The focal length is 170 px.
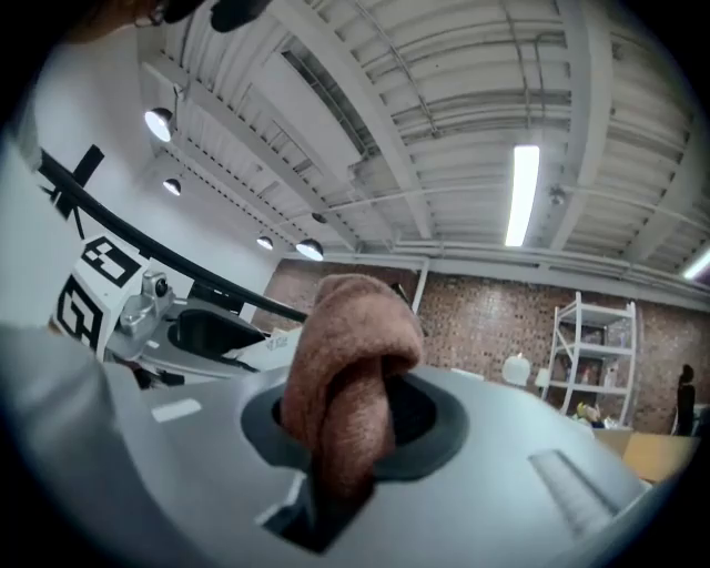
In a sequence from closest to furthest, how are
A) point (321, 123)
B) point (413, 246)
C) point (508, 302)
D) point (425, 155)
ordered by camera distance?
point (321, 123), point (425, 155), point (508, 302), point (413, 246)

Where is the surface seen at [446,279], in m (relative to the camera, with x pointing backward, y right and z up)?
(-2.620, 1.498, -0.039)

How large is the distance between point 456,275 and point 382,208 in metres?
1.698

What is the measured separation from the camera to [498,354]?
5.587ft

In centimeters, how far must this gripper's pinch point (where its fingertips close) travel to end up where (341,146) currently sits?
213.3

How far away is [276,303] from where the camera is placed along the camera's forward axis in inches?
41.70

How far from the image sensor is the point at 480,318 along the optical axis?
2.046 meters

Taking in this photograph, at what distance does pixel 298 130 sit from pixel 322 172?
67.9 cm

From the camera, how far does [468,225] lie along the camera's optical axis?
2.258 metres

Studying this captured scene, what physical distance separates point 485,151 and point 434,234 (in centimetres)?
154.3

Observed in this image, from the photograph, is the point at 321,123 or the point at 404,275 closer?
the point at 321,123

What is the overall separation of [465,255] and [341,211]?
2505mm

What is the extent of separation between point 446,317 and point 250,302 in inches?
99.48

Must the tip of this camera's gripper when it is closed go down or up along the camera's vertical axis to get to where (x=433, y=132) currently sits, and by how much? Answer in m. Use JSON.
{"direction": "up", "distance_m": 1.554}

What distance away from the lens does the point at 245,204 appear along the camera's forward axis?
458.7cm

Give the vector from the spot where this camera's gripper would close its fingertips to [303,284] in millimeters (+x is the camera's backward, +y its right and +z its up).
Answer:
(-4808, -1631, -184)

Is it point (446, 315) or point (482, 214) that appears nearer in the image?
point (482, 214)

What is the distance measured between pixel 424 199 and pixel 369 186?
0.847m

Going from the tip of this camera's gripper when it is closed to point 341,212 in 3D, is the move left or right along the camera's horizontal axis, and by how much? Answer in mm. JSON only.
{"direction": "left", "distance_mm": 334}

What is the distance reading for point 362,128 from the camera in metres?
1.564

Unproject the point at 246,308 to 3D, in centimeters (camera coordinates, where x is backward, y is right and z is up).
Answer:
(-512.9, -383.8, -112.0)

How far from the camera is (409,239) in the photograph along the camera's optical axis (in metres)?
2.996

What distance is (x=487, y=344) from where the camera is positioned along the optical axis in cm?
184.6

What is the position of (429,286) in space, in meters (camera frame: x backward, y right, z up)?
(-2.739, 1.245, -0.173)

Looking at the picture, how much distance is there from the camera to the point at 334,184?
2.687m

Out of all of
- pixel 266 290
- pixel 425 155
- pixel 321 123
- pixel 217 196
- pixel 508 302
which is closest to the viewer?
pixel 321 123
